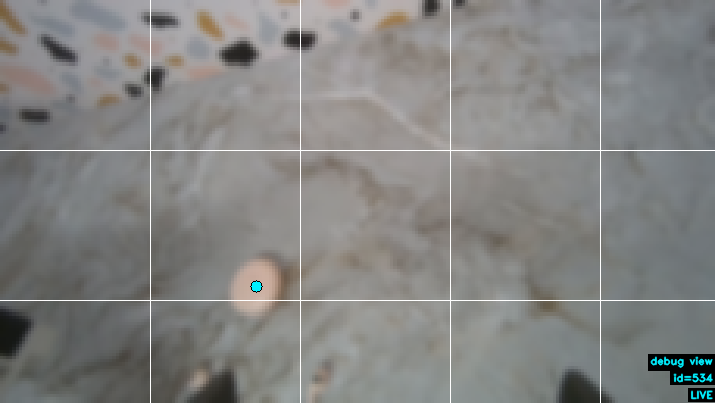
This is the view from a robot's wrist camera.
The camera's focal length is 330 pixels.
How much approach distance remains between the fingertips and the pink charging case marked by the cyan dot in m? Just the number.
0.18
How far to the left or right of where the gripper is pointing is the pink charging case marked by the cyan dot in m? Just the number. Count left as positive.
0.13
